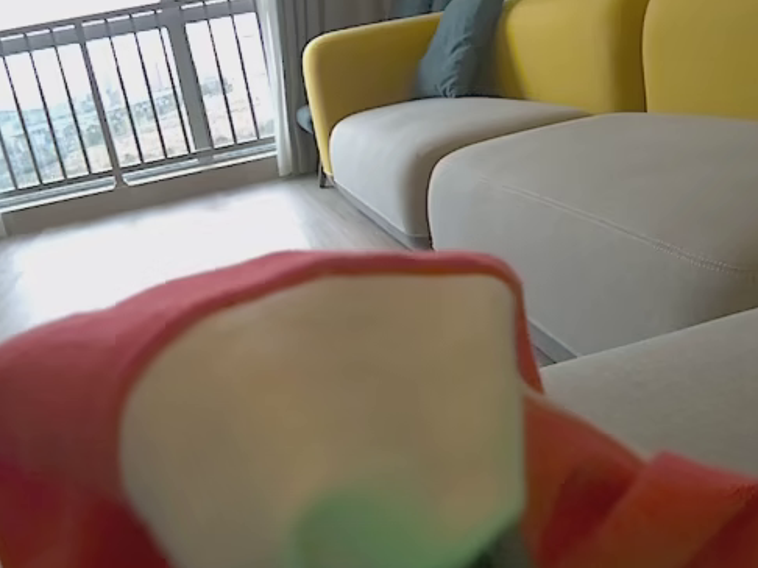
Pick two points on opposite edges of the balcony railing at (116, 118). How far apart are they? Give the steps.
True size ≈ 78.2 cm
Edges: (97, 14), (128, 178)
Size in pixels = √((128 − 97)² + (178 − 14)²) = 167 px
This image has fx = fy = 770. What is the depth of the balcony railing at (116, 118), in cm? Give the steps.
Depth = focal length × true size ÷ size in pixels = 770 × 78.2 ÷ 167 = 360.6 cm
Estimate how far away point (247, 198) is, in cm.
331.7
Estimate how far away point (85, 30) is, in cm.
357.8
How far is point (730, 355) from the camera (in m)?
0.57
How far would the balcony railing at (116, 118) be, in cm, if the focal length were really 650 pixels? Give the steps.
Depth = focal length × true size ÷ size in pixels = 650 × 78.2 ÷ 167 = 304.4 cm
